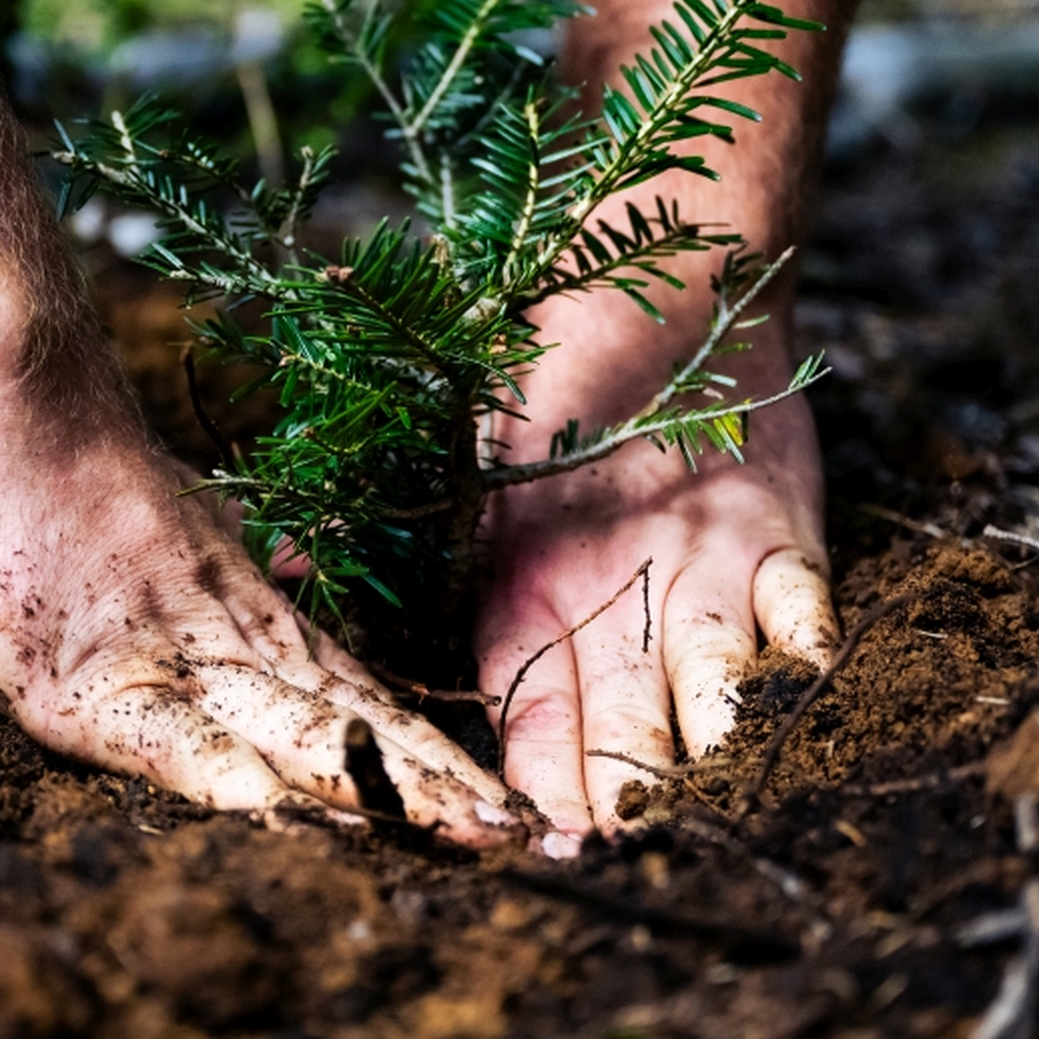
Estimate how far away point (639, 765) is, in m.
0.862
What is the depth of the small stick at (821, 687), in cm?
84.5
